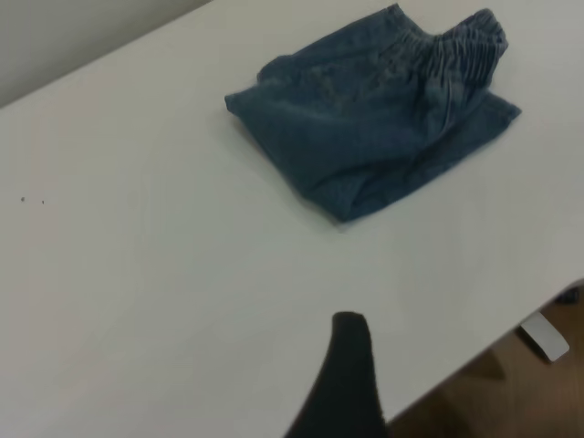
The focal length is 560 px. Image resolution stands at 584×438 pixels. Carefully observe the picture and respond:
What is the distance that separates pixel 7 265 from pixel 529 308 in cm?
50.0

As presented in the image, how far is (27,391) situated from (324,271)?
28.5 centimetres

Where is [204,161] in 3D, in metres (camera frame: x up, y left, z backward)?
(0.071, 0.103, -0.618)

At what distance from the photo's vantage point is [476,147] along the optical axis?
59.9 cm

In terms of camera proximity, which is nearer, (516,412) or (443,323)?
(443,323)

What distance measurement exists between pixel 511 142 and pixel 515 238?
0.409 feet

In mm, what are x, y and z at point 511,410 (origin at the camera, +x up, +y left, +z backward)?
(-360, -414, -1098)

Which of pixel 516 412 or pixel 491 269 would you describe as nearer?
pixel 491 269

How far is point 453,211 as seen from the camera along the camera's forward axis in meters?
0.57

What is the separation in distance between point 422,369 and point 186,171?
0.32 metres

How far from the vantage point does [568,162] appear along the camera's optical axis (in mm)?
601

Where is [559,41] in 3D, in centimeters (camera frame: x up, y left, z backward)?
(22.9, -32.4, -70.1)

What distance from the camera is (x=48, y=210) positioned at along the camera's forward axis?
58.7cm

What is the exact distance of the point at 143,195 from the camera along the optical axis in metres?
0.59

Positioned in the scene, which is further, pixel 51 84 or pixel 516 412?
pixel 516 412

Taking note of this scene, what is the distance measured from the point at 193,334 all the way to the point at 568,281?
1.164 feet

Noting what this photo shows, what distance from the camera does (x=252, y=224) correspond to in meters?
0.58

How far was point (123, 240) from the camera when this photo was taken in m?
0.57

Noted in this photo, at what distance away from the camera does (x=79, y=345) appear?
51.2 cm

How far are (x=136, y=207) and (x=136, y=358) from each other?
163 millimetres

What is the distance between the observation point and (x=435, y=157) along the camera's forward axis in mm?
589
